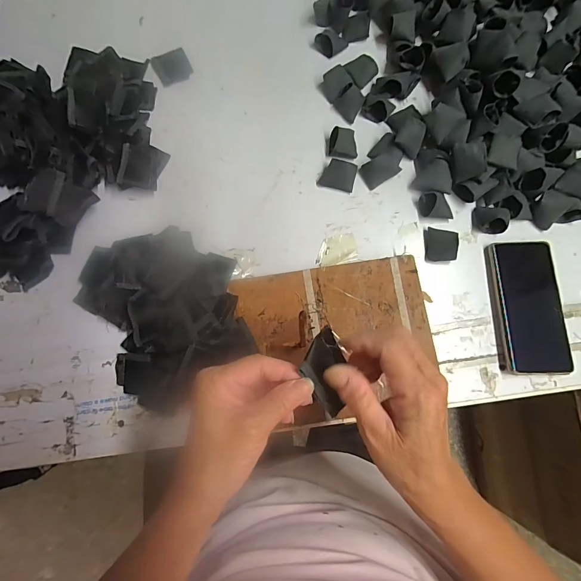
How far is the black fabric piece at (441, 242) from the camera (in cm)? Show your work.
Opposite edges: (430, 226), (430, 262)
Real size parallel to the image plane ≈ 4.5 cm
Size in the image = 262 − 226 = 36 px
Focal length ≈ 340 px
Depth = focal length × real size / size in the image = 340 × 4.5 / 36 = 42.5 cm
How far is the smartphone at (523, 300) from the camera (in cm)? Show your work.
Opposite edges: (519, 242), (537, 374)
Real size parallel to the image plane ≈ 16.2 cm
Size in the image = √((537 − 519)² + (374 − 242)²) = 133 px
Depth = focal length × real size / size in the image = 340 × 16.2 / 133 = 41.4 cm
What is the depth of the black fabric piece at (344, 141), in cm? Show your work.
Opposite edges: (341, 127), (341, 158)
Real size parallel to the image plane ≈ 4.2 cm
Size in the image = 158 − 127 = 31 px
Depth = focal length × real size / size in the image = 340 × 4.2 / 31 = 46.1 cm
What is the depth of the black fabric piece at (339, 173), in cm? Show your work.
Opposite edges: (320, 173), (354, 181)
Real size parallel to the image plane ≈ 4.5 cm
Size in the image = √((354 − 320)² + (181 − 173)²) = 35 px
Depth = focal length × real size / size in the image = 340 × 4.5 / 35 = 43.7 cm
